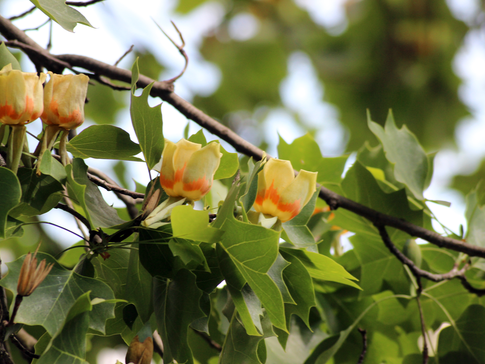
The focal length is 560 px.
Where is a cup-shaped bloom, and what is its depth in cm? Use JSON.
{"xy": [283, 190], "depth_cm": 49.4}
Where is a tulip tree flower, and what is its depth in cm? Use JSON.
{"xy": [15, 106], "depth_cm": 44.3}
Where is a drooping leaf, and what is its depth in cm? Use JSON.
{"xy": [251, 257], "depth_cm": 44.8}
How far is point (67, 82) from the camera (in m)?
0.47
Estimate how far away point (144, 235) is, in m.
0.47
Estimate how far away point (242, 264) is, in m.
0.46
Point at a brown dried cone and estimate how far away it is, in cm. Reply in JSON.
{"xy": [29, 279], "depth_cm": 41.0}
